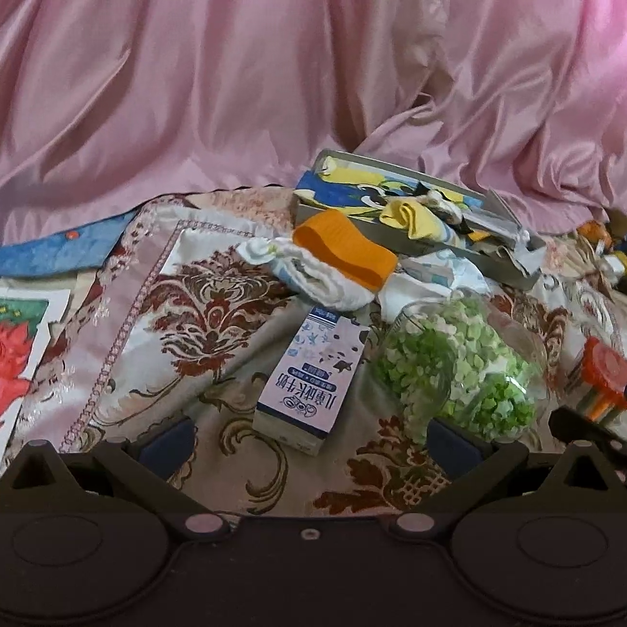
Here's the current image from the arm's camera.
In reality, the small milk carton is 53 mm wide.
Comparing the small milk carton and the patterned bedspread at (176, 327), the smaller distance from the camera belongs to the small milk carton.
